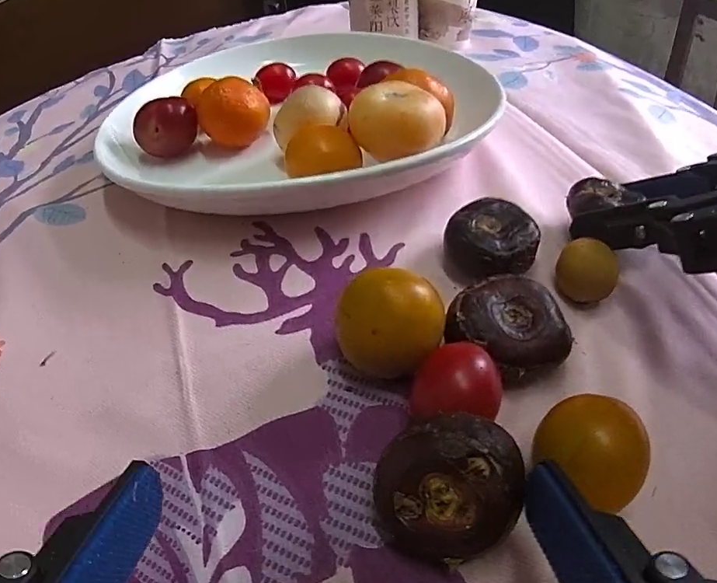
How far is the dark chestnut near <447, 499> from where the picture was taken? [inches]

4.2 inches, roughly.

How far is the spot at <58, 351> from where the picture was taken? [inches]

6.9 inches, roughly.

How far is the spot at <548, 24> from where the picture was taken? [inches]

49.6 inches, roughly.

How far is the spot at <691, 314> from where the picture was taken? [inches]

7.1 inches, roughly.

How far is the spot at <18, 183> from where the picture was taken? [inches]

11.5 inches, roughly.

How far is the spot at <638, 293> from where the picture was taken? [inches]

7.5 inches, roughly.

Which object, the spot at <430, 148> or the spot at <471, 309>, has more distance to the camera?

The spot at <430, 148> is the more distant one.

